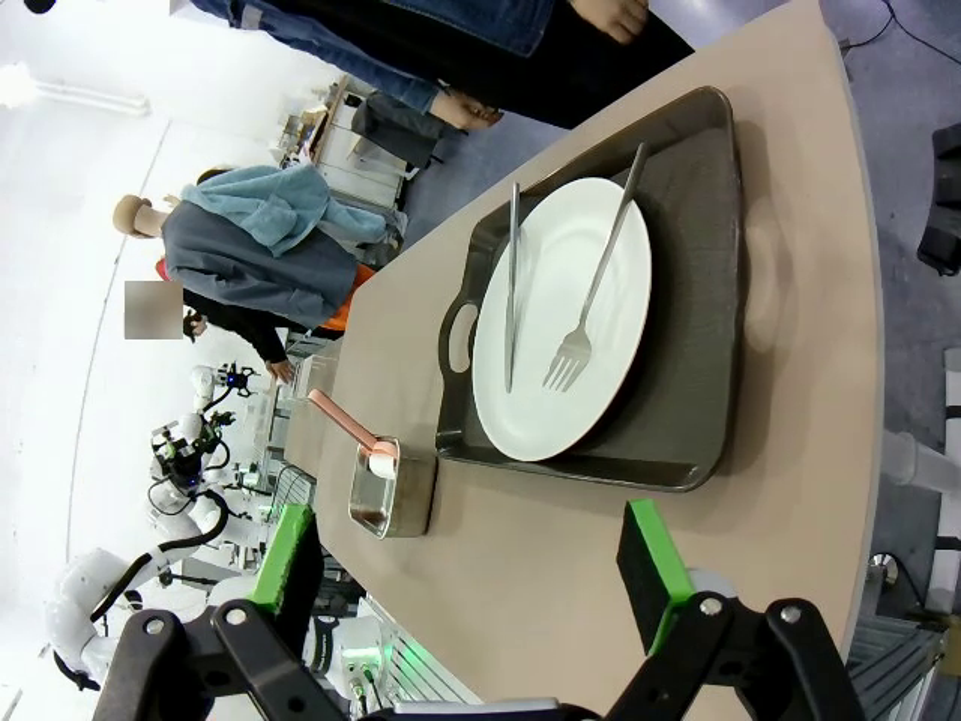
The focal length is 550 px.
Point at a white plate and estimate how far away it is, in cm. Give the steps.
Location: (532, 421)
Opposite edges: (515, 458), (608, 181)
Apparent size = sqrt((608 - 515)**2 + (458 - 181)**2) = 292 px
Actual size ~ 25.4 cm
Distance = focal length * actual size / apparent size = 550 * 25.4 / 292 = 47.8 cm
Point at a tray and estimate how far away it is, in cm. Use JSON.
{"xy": [658, 439], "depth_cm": 35.9}
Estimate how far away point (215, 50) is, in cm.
364.6
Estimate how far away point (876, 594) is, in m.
0.814
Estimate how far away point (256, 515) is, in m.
2.860
